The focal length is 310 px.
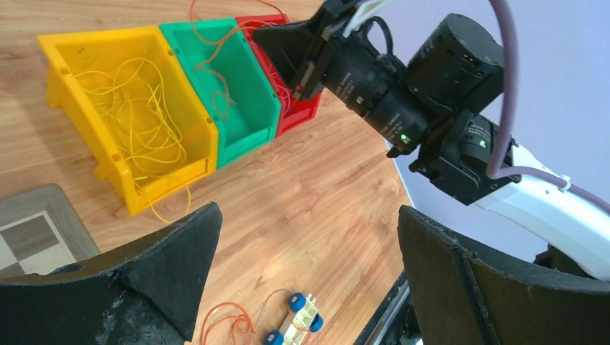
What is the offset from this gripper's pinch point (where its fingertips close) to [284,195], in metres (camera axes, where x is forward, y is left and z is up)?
(0.379, 0.043, -0.017)

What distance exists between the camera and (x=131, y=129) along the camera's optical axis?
0.379 m

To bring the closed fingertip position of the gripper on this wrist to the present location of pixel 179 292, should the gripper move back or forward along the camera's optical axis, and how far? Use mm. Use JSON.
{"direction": "back", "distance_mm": 46}

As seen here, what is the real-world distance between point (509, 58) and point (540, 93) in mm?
551

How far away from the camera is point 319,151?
0.624m

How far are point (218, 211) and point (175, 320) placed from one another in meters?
0.056

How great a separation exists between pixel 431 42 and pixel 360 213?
1.515 ft

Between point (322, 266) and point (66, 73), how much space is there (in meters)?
0.442

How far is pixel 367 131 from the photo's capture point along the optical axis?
0.769 metres

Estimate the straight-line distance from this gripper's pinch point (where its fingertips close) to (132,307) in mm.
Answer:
86

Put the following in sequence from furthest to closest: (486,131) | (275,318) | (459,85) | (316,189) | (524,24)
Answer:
(524,24) → (316,189) → (275,318) → (486,131) → (459,85)

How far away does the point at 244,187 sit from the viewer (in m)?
0.478

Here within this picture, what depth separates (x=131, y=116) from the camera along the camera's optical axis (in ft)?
1.251

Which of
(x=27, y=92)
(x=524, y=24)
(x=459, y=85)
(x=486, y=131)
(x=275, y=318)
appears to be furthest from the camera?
(x=524, y=24)

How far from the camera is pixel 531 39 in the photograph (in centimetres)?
63.2

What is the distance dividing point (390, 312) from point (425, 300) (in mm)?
604

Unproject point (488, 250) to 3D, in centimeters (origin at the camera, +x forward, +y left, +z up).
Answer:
(9.3, -5.4, -2.3)

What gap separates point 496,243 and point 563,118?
1.143ft

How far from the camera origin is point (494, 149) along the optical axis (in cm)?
26.8

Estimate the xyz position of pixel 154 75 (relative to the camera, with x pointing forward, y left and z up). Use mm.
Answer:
(385, 195, 124)

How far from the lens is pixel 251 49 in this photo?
0.455 meters

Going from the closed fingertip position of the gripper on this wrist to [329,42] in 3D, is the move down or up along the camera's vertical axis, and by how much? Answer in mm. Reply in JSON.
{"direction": "up", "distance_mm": 130}

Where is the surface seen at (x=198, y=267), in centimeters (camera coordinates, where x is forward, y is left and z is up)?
(12.2, 4.4, -3.6)

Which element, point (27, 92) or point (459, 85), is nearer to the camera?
point (459, 85)

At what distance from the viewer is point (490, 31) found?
0.667 meters

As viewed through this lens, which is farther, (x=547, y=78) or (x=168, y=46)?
(x=547, y=78)

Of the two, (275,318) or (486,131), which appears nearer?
(486,131)
